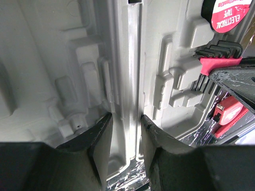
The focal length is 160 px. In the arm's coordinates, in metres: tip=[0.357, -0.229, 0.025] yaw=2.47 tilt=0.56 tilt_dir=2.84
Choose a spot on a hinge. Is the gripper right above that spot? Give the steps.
Hinge: at (130, 79)
Spot straight below the gripper: (126, 116)
Error right in the image: about -0.001 m
Error up in the image: about 0.046 m
Image right, in the arm's axes = (cos(yaw), sin(yaw)) = (cos(2.47), sin(2.47)) = (-0.783, 0.622)
Image up, in the arm's axes = (-sin(yaw), cos(yaw)) = (-0.622, -0.783)
Move = error right * image right + error up * image up = -0.001 * (-0.783, 0.622) + 0.046 * (-0.622, -0.783) = (-0.028, -0.037) m
New position = tip + move = (0.357, -0.229) + (-0.028, -0.037) = (0.329, -0.266) m
Length of the move = sqrt((-0.028)^2 + (-0.037)^2) = 0.046 m
Lined up (within 0.02 m)? 0.046 >= 0.02, so no
